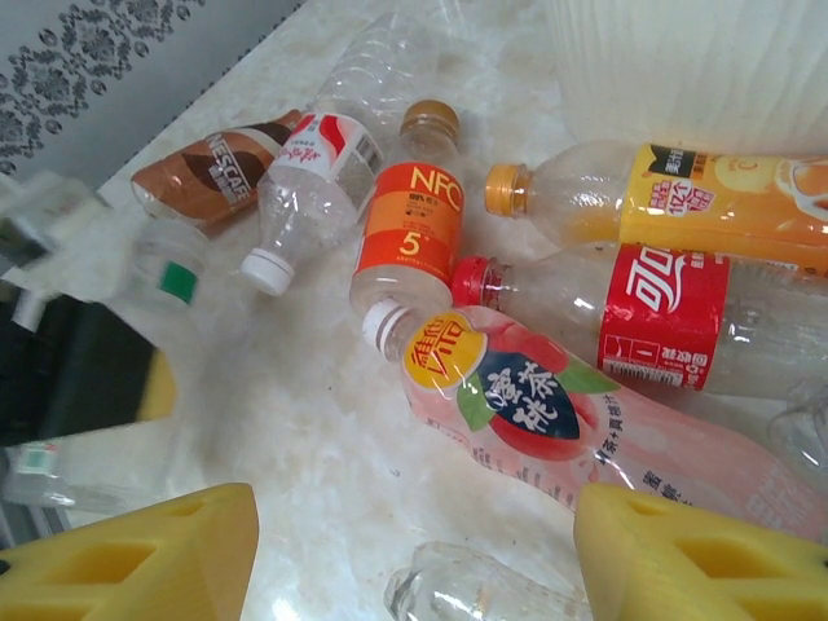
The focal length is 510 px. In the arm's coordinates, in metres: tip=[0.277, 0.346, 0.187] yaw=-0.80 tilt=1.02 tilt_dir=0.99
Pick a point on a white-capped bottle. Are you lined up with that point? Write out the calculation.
White-capped bottle: pixel (312, 181)
Where the gripper would land, going straight down: (537, 570)
Error right in the picture: about -0.106 m
Error up in the picture: about 0.221 m
Picture right, in the arm's axes = (cos(yaw), sin(yaw)) = (cos(-0.80), sin(-0.80)) = (0.697, -0.717)
Picture up, in the arm's axes = (-sin(yaw), cos(yaw)) = (0.717, 0.697)
Move = error right * picture right + error up * picture up = -0.106 * (0.697, -0.717) + 0.221 * (0.717, 0.697) = (0.085, 0.230) m
Target = tip + move = (0.277, 0.346) + (0.085, 0.230) = (0.362, 0.576) m
Length of the move = sqrt(0.085^2 + 0.230^2) = 0.245 m
Lined up (within 0.02 m)? 0.245 >= 0.02, so no
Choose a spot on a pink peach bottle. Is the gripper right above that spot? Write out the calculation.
Pink peach bottle: pixel (556, 414)
Where the gripper would land, going straight down: (537, 570)
Error right in the picture: about 0.022 m
Error up in the picture: about 0.053 m
Picture right, in the arm's axes = (cos(yaw), sin(yaw)) = (cos(-0.80), sin(-0.80)) = (0.697, -0.717)
Picture up, in the arm's axes = (-sin(yaw), cos(yaw)) = (0.717, 0.697)
Move = error right * picture right + error up * picture up = 0.022 * (0.697, -0.717) + 0.053 * (0.717, 0.697) = (0.053, 0.021) m
Target = tip + move = (0.277, 0.346) + (0.053, 0.021) = (0.330, 0.367) m
Length of the move = sqrt(0.053^2 + 0.021^2) = 0.057 m
Lined up (within 0.02 m)? 0.057 >= 0.02, so no
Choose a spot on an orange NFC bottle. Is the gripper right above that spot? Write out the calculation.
Orange NFC bottle: pixel (412, 220)
Where the gripper would land, going straight down: (537, 570)
Error right in the picture: about -0.039 m
Error up in the picture: about 0.169 m
Picture right, in the arm's axes = (cos(yaw), sin(yaw)) = (cos(-0.80), sin(-0.80)) = (0.697, -0.717)
Picture up, in the arm's axes = (-sin(yaw), cos(yaw)) = (0.717, 0.697)
Move = error right * picture right + error up * picture up = -0.039 * (0.697, -0.717) + 0.169 * (0.717, 0.697) = (0.094, 0.146) m
Target = tip + move = (0.277, 0.346) + (0.094, 0.146) = (0.371, 0.492) m
Length of the move = sqrt(0.094^2 + 0.146^2) = 0.174 m
Lined up (within 0.02 m)? 0.174 >= 0.02, so no
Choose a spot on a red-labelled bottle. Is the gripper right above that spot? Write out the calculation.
Red-labelled bottle: pixel (660, 317)
Where the gripper would land, going straight down: (537, 570)
Error right in the picture: about 0.069 m
Error up in the picture: about 0.090 m
Picture right, in the arm's axes = (cos(yaw), sin(yaw)) = (cos(-0.80), sin(-0.80)) = (0.697, -0.717)
Picture up, in the arm's axes = (-sin(yaw), cos(yaw)) = (0.717, 0.697)
Move = error right * picture right + error up * picture up = 0.069 * (0.697, -0.717) + 0.090 * (0.717, 0.697) = (0.113, 0.013) m
Target = tip + move = (0.277, 0.346) + (0.113, 0.013) = (0.390, 0.359) m
Length of the move = sqrt(0.113^2 + 0.013^2) = 0.114 m
Lined up (within 0.02 m)? 0.114 >= 0.02, so no
